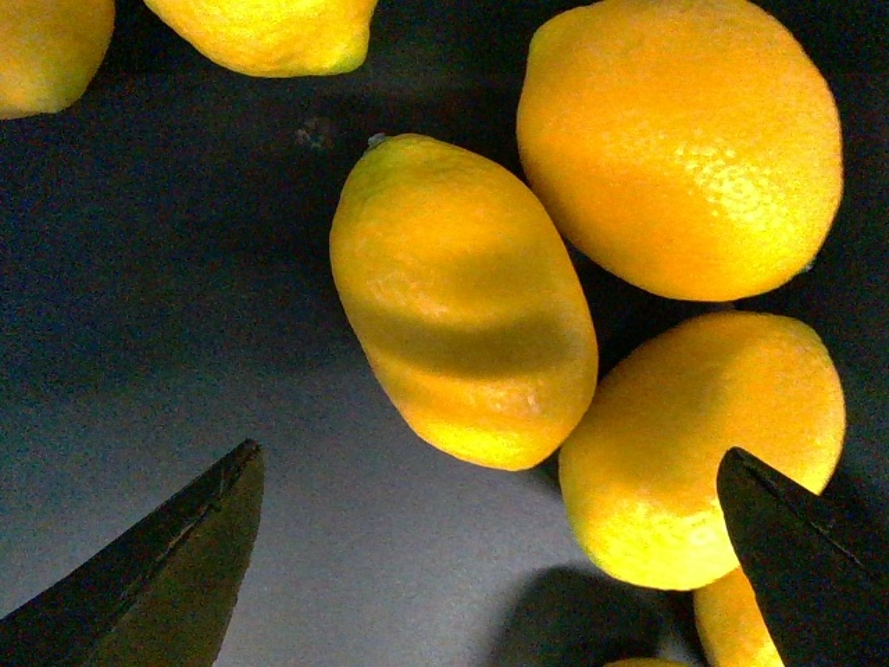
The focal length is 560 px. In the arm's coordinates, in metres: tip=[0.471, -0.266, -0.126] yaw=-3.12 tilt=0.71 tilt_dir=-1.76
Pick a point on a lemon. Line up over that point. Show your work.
Lemon: at (466, 298)
Spot straight below the gripper: (462, 458)
Offset right in the image: about -0.003 m
Offset up in the image: about 0.032 m
Image right, in the arm's axes = (cos(yaw), sin(yaw)) = (cos(-3.12), sin(-3.12)) = (-1.000, -0.022)
Image up, in the arm's axes = (-sin(yaw), cos(yaw)) = (0.022, -1.000)
Move = offset right * image right + offset up * image up = -0.003 * (-1.000, -0.022) + 0.032 * (0.022, -1.000) = (0.004, -0.032) m
Target = tip + move = (0.471, -0.266) + (0.004, -0.032) = (0.475, -0.298) m
Distance to move = sqrt(0.004^2 + (-0.032)^2) = 0.032 m
Lined up before moving (within 0.02 m)? 0.032 >= 0.02, so no
